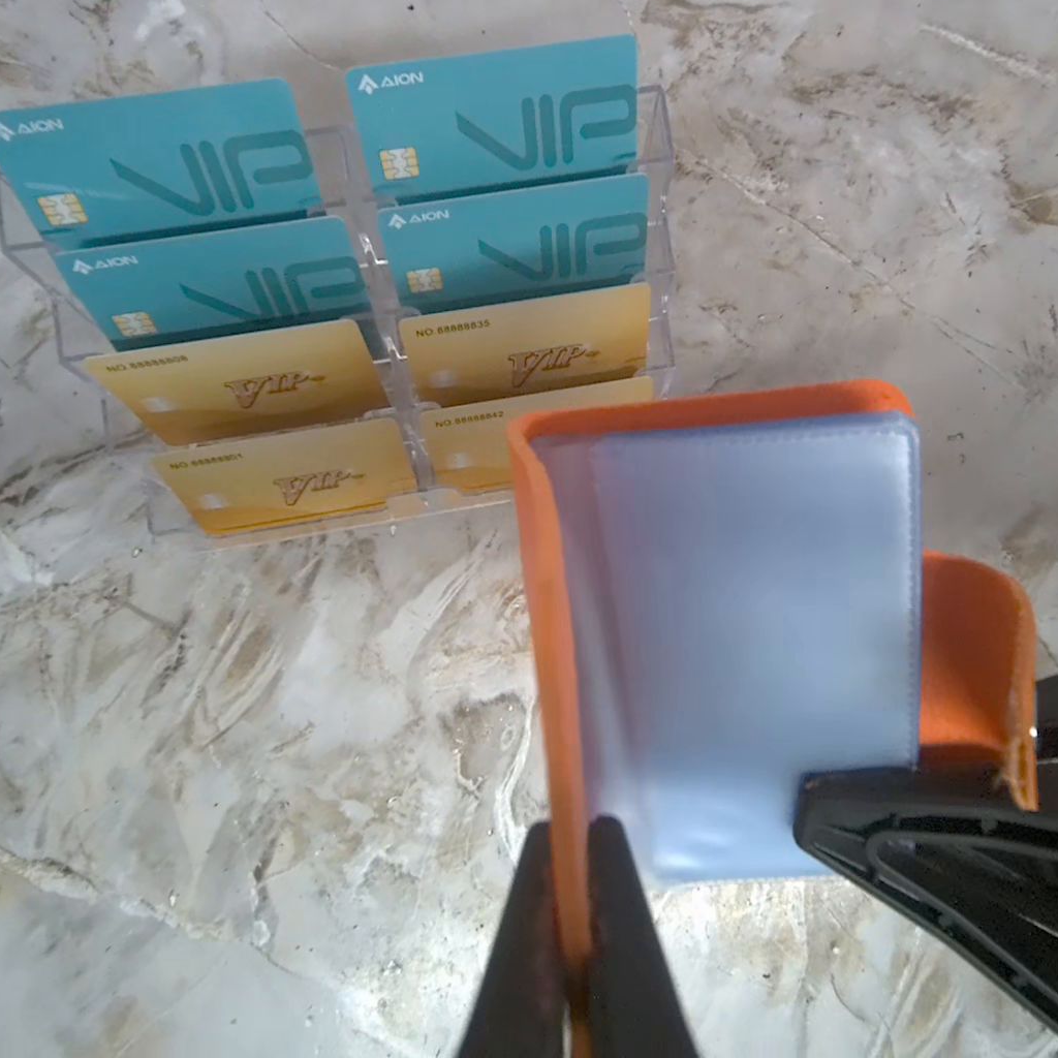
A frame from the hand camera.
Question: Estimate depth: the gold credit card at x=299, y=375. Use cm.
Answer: Approx. 24.3cm

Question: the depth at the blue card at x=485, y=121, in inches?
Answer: Approx. 8.3in

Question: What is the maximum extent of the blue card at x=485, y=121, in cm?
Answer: Approx. 8.5cm

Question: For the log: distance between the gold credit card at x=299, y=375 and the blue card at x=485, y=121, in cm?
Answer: Approx. 10.2cm

